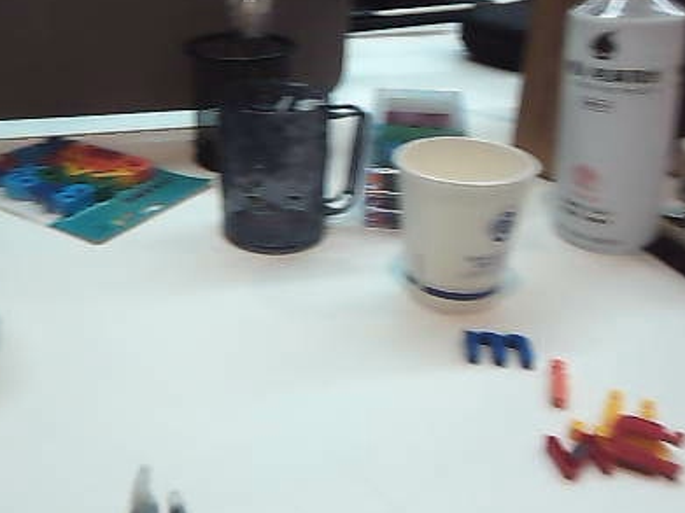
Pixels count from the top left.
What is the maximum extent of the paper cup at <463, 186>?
0.096 m
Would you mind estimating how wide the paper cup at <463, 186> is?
0.062 m
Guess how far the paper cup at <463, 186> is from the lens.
0.413 m
